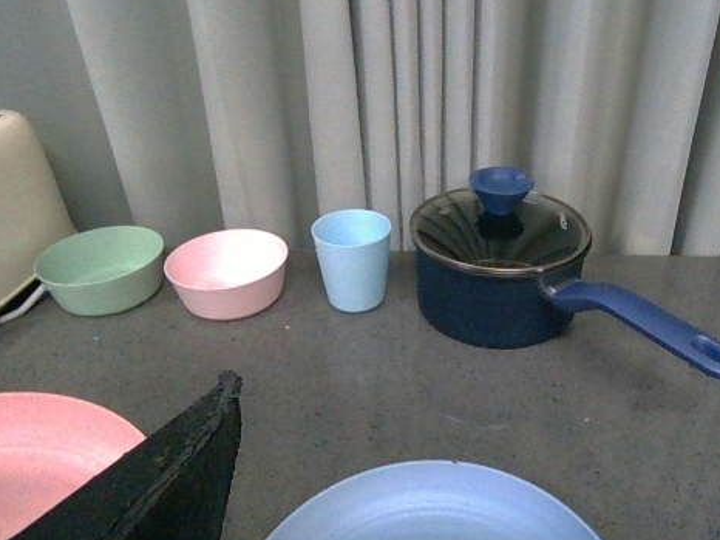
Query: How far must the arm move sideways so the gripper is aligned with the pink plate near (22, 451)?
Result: left by 290 millimetres
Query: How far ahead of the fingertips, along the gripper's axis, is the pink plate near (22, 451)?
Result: approximately 216 millimetres
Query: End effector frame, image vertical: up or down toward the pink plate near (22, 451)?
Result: down
